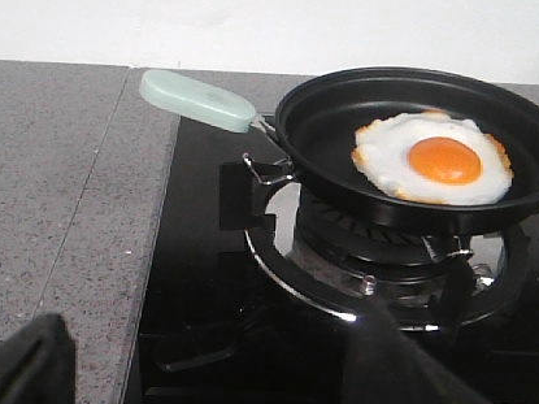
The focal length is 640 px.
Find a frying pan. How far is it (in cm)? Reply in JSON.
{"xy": [425, 144], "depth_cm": 36.9}
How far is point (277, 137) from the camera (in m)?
0.360
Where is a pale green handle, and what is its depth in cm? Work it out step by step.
Pixel: (198, 101)
Edge pixels: (140, 81), (258, 120)
Size in pixels = sqrt((258 - 140)^2 + (120 - 81)^2) = 124 px
Actual size: about 6.8 cm
Distance = focal length * actual size / size in pixels = 640 * 6.8 / 124 = 35.1 cm
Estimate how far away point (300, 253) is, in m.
0.391
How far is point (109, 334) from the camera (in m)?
0.350
